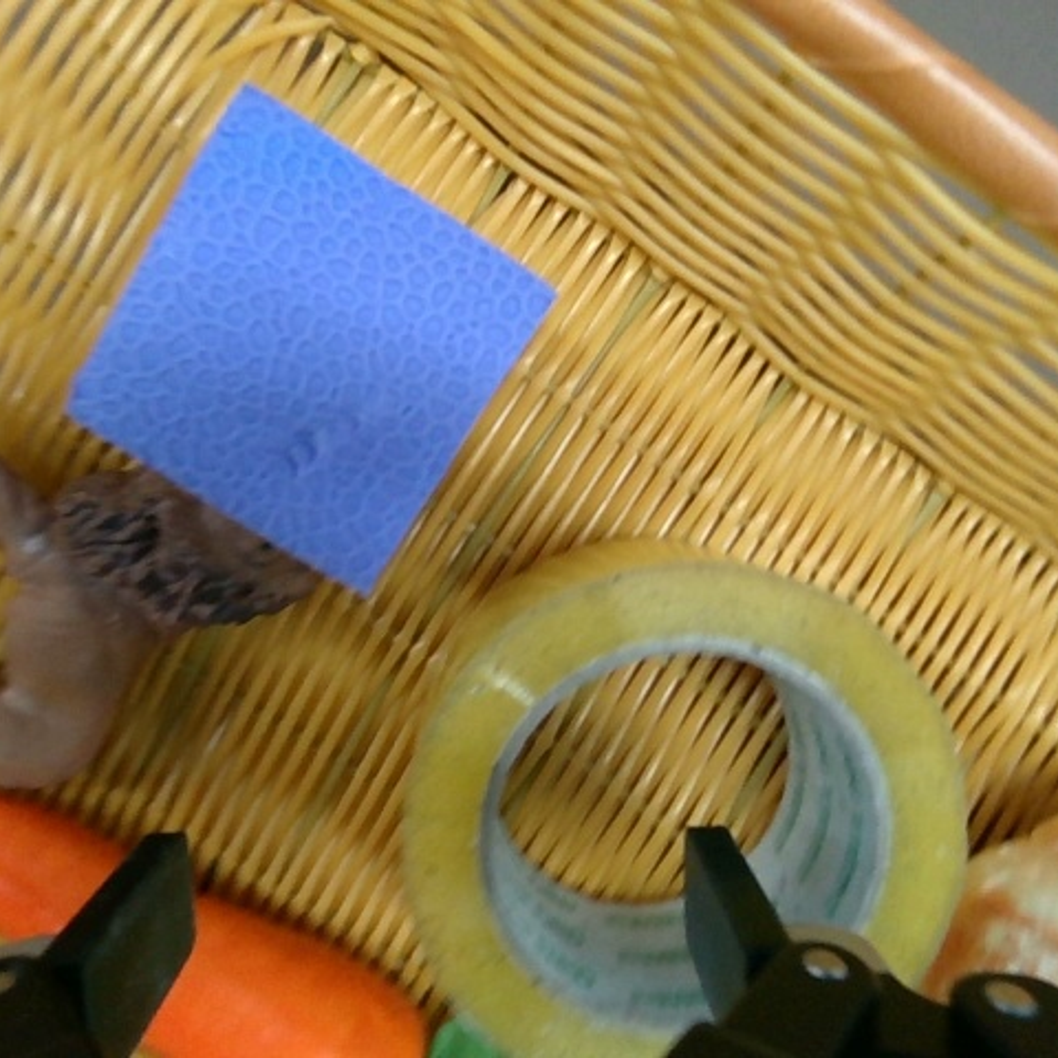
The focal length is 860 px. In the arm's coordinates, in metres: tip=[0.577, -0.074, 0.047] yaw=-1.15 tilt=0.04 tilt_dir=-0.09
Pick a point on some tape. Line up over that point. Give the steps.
Tape: at (448, 818)
Spot straight below the gripper: (440, 842)
Error right in the picture ~ 0.001 m
Error up in the picture ~ 0.005 m
Picture right, in the arm's axes = (cos(yaw), sin(yaw)) = (cos(-1.15), sin(-1.15)) = (0.408, -0.913)
Picture up, in the arm's axes = (-sin(yaw), cos(yaw)) = (0.913, 0.408)
Move = error right * picture right + error up * picture up = 0.001 * (0.408, -0.913) + 0.005 * (0.913, 0.408) = (0.005, 0.001) m
New position = tip + move = (0.577, -0.074) + (0.005, 0.001) = (0.582, -0.073) m
Distance to move = sqrt(0.005**2 + 0.001**2) = 0.005 m
Lined up already (within 0.02 m)? 0.005 < 0.02, so yes
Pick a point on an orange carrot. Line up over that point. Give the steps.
Orange carrot: at (276, 990)
Spot straight below the gripper: (440, 842)
Error right in the picture ~ -0.038 m
Error up in the picture ~ -0.043 m
Picture right, in the arm's axes = (cos(yaw), sin(yaw)) = (cos(-1.15), sin(-1.15)) = (0.408, -0.913)
Picture up, in the arm's axes = (-sin(yaw), cos(yaw)) = (0.913, 0.408)
Move = error right * picture right + error up * picture up = -0.038 * (0.408, -0.913) + (-0.043) * (0.913, 0.408) = (-0.055, 0.017) m
New position = tip + move = (0.577, -0.074) + (-0.055, 0.017) = (0.522, -0.057) m
Distance to move = sqrt((-0.055)**2 + 0.017**2) = 0.058 m
Lined up already (within 0.02 m)? 0.058 >= 0.02, so no
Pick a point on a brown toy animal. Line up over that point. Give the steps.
Brown toy animal: at (51, 640)
Spot straight below the gripper: (440, 842)
Error right in the picture ~ -0.080 m
Error up in the picture ~ 0.037 m
Picture right, in the arm's axes = (cos(yaw), sin(yaw)) = (cos(-1.15), sin(-1.15)) = (0.408, -0.913)
Picture up, in the arm's axes = (-sin(yaw), cos(yaw)) = (0.913, 0.408)
Move = error right * picture right + error up * picture up = -0.080 * (0.408, -0.913) + 0.037 * (0.913, 0.408) = (0.001, 0.088) m
New position = tip + move = (0.577, -0.074) + (0.001, 0.088) = (0.578, 0.014) m
Distance to move = sqrt(0.001**2 + 0.088**2) = 0.088 m
Lined up already (within 0.02 m)? 0.088 >= 0.02, so no
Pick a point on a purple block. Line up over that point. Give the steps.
Purple block: at (307, 331)
Spot straight below the gripper: (440, 842)
Error right in the picture ~ -0.019 m
Error up in the picture ~ 0.094 m
Picture right, in the arm's axes = (cos(yaw), sin(yaw)) = (cos(-1.15), sin(-1.15)) = (0.408, -0.913)
Picture up, in the arm's axes = (-sin(yaw), cos(yaw)) = (0.913, 0.408)
Move = error right * picture right + error up * picture up = -0.019 * (0.408, -0.913) + 0.094 * (0.913, 0.408) = (0.078, 0.056) m
New position = tip + move = (0.577, -0.074) + (0.078, 0.056) = (0.655, -0.018) m
Distance to move = sqrt(0.078**2 + 0.056**2) = 0.096 m
Lined up already (within 0.02 m)? 0.096 >= 0.02, so no
